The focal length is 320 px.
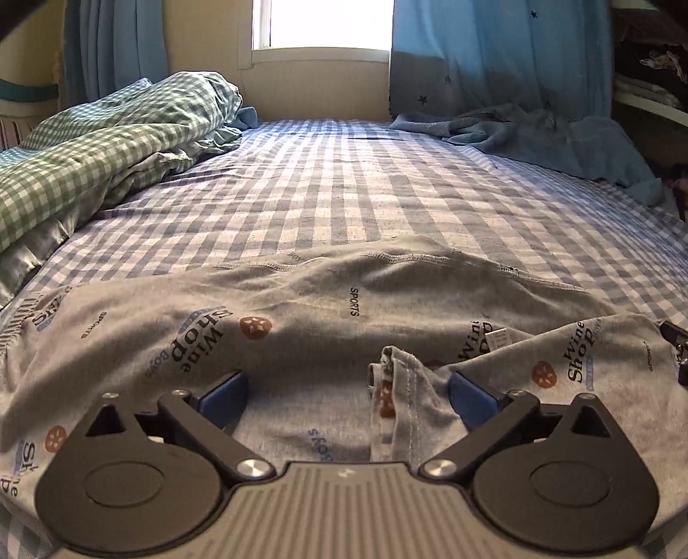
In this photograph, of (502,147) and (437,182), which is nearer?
(437,182)

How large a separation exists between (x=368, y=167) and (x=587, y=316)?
15.95 inches

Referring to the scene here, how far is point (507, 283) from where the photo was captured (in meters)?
0.200

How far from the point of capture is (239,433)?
0.417 ft

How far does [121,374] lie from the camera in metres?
0.132

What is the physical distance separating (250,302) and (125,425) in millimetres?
118

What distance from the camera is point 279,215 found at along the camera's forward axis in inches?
12.84

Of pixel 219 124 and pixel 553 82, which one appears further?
pixel 553 82

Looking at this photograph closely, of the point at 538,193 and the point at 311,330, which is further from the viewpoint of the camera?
the point at 538,193

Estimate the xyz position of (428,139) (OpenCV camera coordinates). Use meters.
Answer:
(0.224, -0.439, 0.788)

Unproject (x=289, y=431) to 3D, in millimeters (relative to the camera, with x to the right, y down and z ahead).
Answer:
(-26, 59, 130)

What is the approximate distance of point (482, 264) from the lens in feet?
0.680

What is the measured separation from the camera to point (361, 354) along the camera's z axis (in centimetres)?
15.6

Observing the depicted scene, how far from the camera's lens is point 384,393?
0.448ft

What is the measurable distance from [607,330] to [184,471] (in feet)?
0.763

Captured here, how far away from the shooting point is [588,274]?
263mm

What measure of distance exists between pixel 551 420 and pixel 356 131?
897mm

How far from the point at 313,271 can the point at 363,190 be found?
0.237 metres

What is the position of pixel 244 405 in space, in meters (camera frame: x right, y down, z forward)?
(-0.047, 0.049, 0.135)

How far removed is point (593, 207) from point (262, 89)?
1080mm

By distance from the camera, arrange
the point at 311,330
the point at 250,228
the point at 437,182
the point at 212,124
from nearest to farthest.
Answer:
1. the point at 311,330
2. the point at 250,228
3. the point at 437,182
4. the point at 212,124

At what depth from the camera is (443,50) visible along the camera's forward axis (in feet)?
2.872

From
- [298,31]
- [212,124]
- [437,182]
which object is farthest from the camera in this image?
[298,31]
